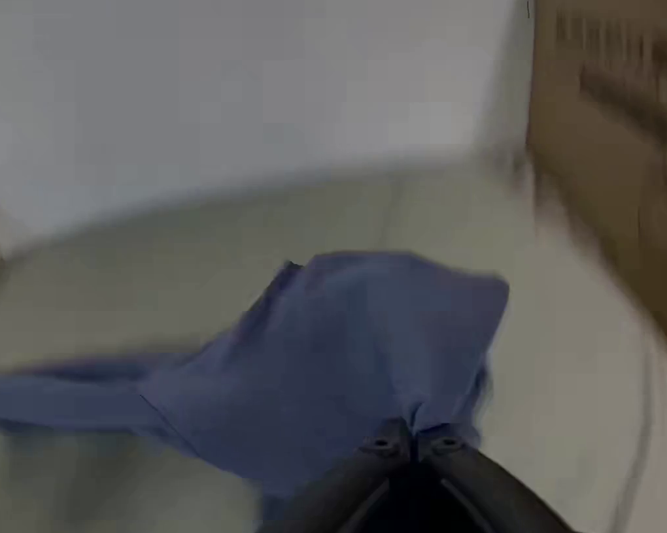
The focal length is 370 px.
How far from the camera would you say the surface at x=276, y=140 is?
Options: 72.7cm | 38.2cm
72.7cm
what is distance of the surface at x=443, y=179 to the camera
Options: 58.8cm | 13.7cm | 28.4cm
58.8cm
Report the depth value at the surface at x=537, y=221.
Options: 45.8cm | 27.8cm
45.8cm
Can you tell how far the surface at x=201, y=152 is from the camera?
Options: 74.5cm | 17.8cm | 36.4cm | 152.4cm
74.5cm
